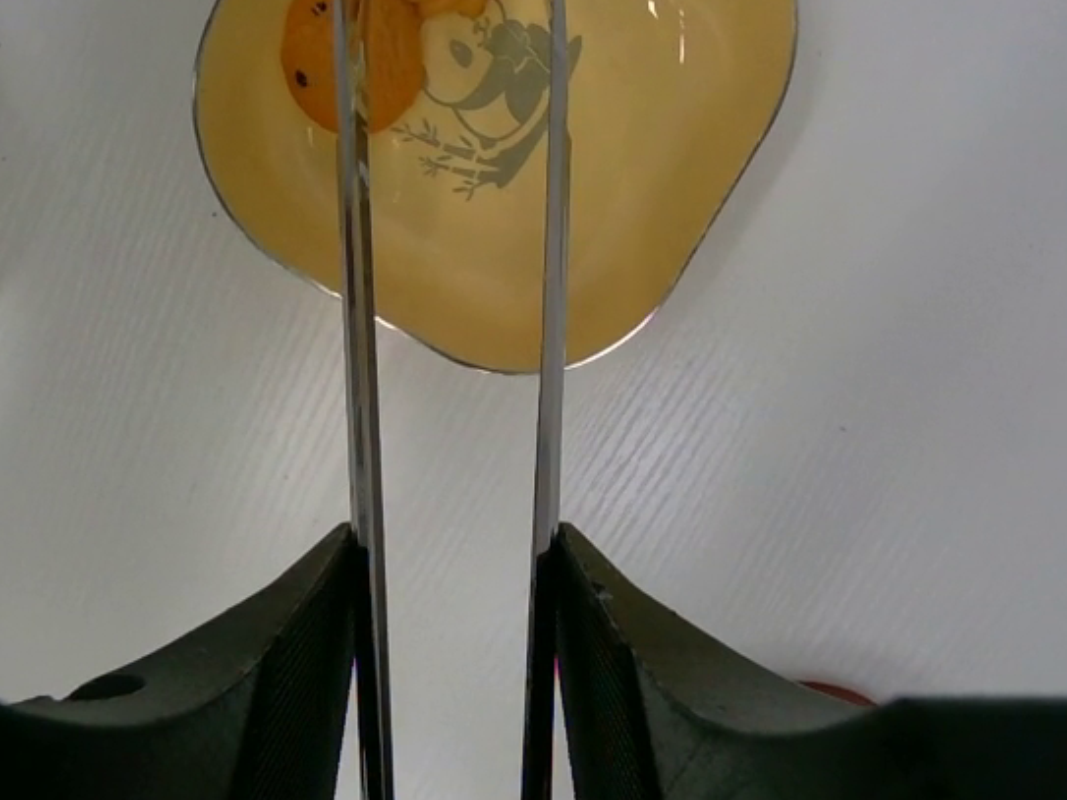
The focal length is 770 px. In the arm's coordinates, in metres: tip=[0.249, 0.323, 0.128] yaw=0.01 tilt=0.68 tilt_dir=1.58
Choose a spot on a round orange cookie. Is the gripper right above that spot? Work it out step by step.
Round orange cookie: at (395, 48)
Spot straight below the gripper: (454, 423)
Offset right in the picture ~ -0.018 m
Offset up in the picture ~ 0.113 m
Picture right, in the arm's axes = (cos(yaw), sin(yaw)) = (cos(0.01), sin(0.01)) = (1.000, 0.010)
Picture up, in the arm's axes = (-sin(yaw), cos(yaw)) = (-0.010, 1.000)
Move = offset right * picture right + offset up * picture up = -0.018 * (1.000, 0.010) + 0.113 * (-0.010, 1.000) = (-0.019, 0.113) m
New position = tip + move = (0.249, 0.323) + (-0.019, 0.113) = (0.230, 0.436) m
Distance to move = sqrt((-0.019)**2 + 0.113**2) = 0.115 m
Lined up (within 0.02 m)? 0.115 >= 0.02, so no
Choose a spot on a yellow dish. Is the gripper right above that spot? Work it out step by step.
Yellow dish: at (682, 34)
Spot straight below the gripper: (454, 423)
Offset right in the picture ~ 0.064 m
Offset up in the picture ~ 0.117 m
Picture right, in the arm's axes = (cos(yaw), sin(yaw)) = (cos(0.01), sin(0.01)) = (1.000, 0.010)
Picture up, in the arm's axes = (-sin(yaw), cos(yaw)) = (-0.010, 1.000)
Move = offset right * picture right + offset up * picture up = 0.064 * (1.000, 0.010) + 0.117 * (-0.010, 1.000) = (0.063, 0.118) m
New position = tip + move = (0.249, 0.323) + (0.063, 0.118) = (0.312, 0.441) m
Distance to move = sqrt(0.063**2 + 0.118**2) = 0.134 m
Lined up (within 0.02 m)? 0.134 >= 0.02, so no
